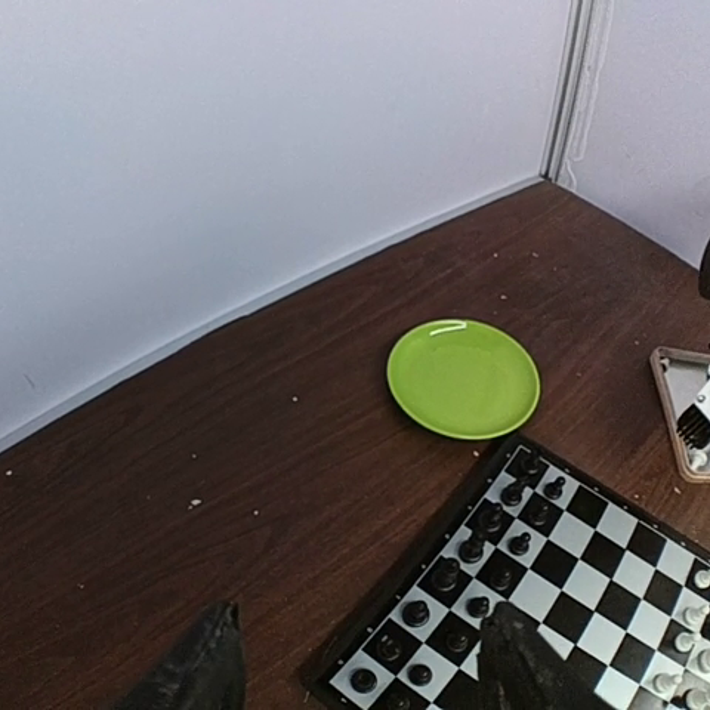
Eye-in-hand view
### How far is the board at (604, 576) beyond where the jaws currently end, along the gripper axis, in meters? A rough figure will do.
0.18 meters

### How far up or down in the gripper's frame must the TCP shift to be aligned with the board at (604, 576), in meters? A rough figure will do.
Down 0.20 meters

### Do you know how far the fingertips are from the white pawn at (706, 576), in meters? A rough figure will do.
0.38 meters

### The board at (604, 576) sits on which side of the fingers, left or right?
Right

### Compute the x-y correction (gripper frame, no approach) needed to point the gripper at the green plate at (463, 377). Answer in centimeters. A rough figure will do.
Right 10 centimeters, down 12 centimeters

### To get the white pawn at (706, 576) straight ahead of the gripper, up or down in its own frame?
Down

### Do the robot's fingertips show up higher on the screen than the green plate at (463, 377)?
No

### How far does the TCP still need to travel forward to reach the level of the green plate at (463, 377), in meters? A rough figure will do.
0.38 meters

